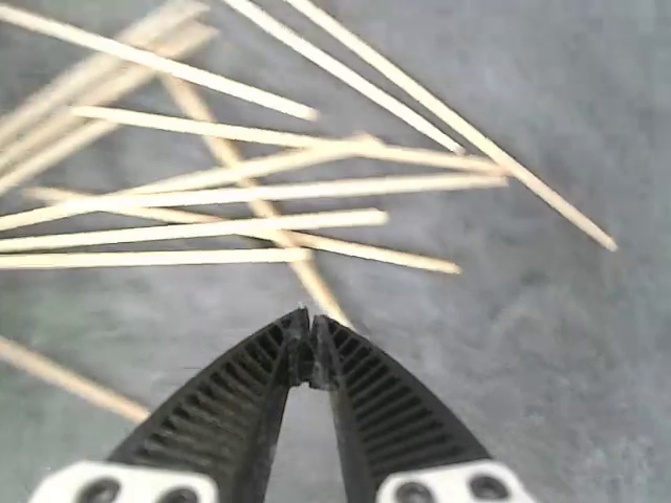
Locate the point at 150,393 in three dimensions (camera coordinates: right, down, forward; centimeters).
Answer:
(-9.0, 6.5, 21.8)

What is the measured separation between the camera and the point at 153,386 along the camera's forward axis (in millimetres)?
218

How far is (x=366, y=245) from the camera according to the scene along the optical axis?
0.715 ft

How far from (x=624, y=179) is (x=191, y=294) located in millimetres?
206

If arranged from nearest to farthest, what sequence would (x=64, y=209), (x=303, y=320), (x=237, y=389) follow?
(x=237, y=389)
(x=303, y=320)
(x=64, y=209)

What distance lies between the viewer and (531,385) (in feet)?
0.738

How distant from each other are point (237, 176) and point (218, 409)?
0.137 metres

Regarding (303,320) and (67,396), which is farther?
(67,396)

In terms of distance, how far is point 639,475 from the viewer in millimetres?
231

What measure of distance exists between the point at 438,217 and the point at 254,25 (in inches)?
4.64

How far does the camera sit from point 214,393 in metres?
0.097

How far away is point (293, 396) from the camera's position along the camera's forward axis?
0.221 metres

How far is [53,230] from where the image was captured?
21.0 cm

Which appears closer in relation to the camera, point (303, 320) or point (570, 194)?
point (303, 320)

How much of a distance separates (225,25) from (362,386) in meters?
0.174

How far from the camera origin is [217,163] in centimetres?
21.0

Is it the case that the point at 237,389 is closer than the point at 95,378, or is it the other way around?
the point at 237,389

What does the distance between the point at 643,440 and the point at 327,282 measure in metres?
0.172

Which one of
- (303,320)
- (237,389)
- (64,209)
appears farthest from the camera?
(64,209)

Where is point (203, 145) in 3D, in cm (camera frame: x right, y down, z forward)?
(-6.3, -4.7, 21.0)

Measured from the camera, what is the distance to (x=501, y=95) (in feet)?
0.704

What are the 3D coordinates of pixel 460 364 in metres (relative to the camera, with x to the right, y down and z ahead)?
(0.054, 0.053, 0.223)
